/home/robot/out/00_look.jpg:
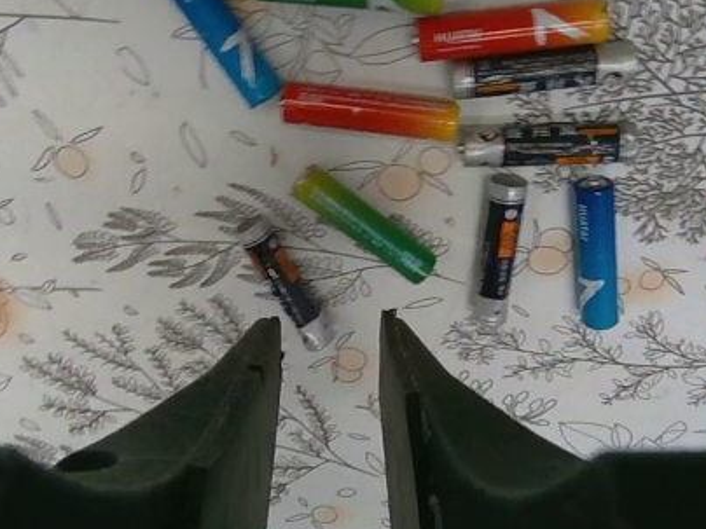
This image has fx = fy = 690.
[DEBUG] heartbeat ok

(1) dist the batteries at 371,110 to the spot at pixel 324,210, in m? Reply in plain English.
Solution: Somewhere around 0.029 meters.
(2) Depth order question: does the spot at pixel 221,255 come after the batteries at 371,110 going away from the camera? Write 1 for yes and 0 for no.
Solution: 1
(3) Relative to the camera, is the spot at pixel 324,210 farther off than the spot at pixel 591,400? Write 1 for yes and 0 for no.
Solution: 0
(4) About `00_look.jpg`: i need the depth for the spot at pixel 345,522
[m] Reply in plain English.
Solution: About 0.248 meters from the camera.
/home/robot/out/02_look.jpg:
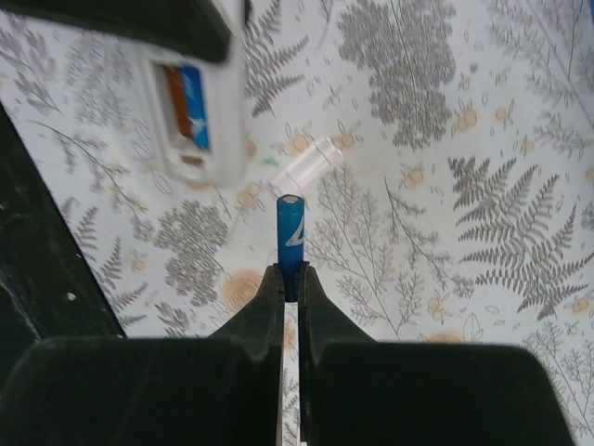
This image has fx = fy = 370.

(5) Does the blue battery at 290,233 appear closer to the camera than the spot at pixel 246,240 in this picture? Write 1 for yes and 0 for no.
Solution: 1
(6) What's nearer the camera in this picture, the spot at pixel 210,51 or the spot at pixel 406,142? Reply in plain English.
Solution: Pretty sure it's the spot at pixel 210,51.
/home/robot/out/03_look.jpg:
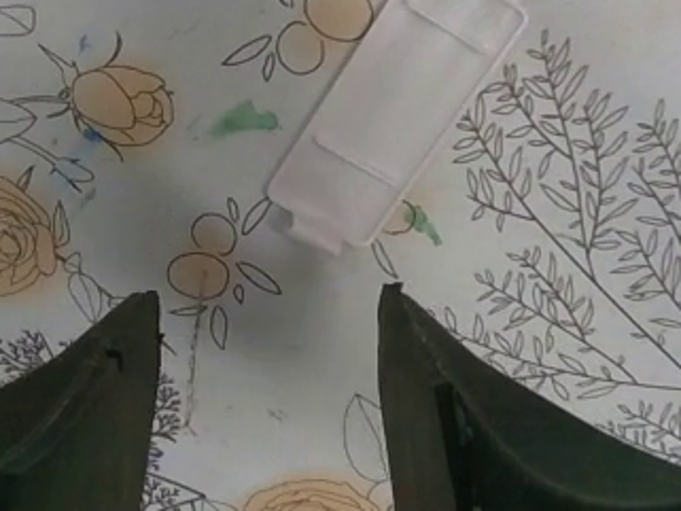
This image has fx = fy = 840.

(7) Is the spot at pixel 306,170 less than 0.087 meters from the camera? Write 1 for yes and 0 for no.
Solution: 0
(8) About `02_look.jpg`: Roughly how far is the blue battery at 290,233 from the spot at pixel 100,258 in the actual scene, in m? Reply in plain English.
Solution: I get 0.225 meters.
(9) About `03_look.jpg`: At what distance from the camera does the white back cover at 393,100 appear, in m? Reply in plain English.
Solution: Estimated at 0.157 meters.
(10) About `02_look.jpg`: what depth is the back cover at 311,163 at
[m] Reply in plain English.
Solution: Its depth is about 0.283 meters.
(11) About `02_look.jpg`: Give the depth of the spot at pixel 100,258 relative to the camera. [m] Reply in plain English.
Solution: Approximately 0.293 meters.
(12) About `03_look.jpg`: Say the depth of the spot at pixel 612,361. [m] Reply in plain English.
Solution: 0.190 meters or so.
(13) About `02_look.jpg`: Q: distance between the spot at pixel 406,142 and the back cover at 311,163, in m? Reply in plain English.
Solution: About 0.075 meters.
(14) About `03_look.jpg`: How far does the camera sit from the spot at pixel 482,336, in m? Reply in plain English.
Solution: Depth: 0.184 meters.
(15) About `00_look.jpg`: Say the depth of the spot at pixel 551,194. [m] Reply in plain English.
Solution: Looks like 0.183 meters.
